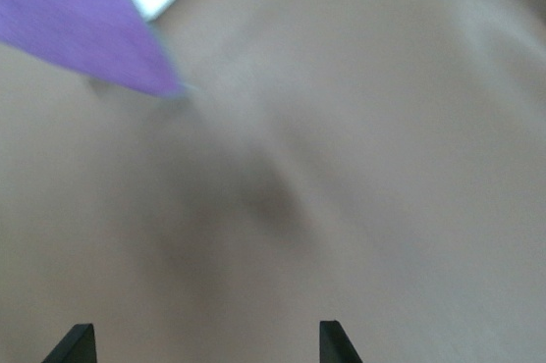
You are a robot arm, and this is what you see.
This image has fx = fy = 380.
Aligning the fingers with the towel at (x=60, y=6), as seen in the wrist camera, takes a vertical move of sixteen centimetres up.
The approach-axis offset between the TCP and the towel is eight centimetres.
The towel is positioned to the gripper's left.
